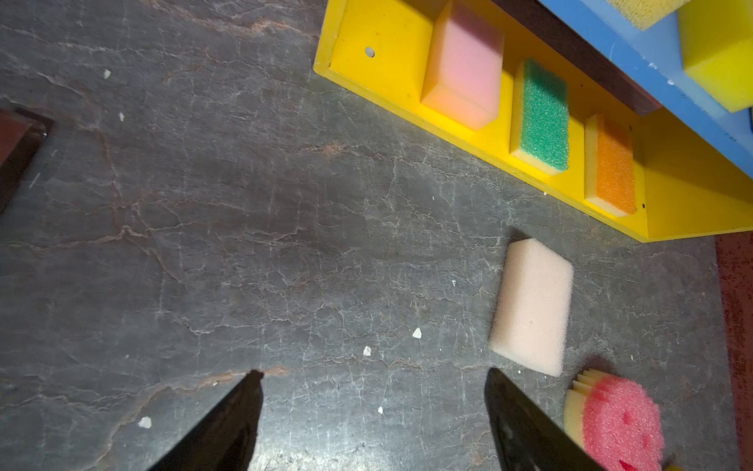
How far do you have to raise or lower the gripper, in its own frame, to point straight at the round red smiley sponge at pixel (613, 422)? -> 0.182 m down
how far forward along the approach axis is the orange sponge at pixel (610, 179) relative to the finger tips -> 0.268 m
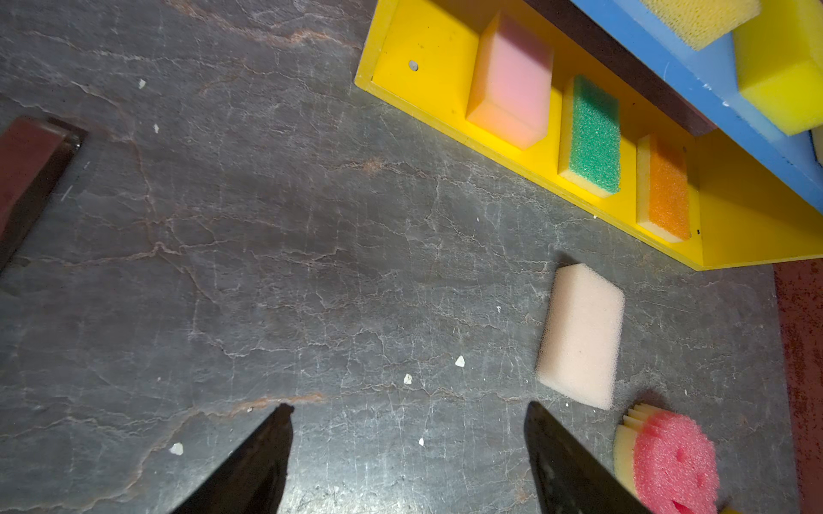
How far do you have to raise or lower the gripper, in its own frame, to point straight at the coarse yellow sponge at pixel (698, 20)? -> 0.125 m up
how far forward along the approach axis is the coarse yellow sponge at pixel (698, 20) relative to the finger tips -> 0.138 m
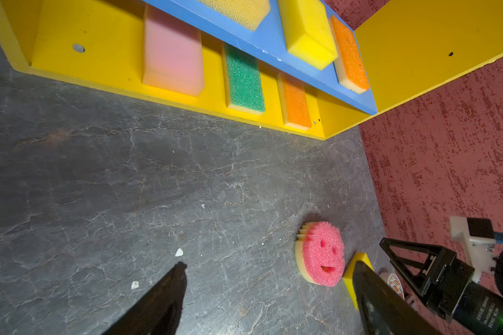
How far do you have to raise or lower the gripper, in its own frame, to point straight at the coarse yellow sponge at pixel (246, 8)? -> 0.129 m up
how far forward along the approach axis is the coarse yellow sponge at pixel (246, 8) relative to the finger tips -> 0.160 m
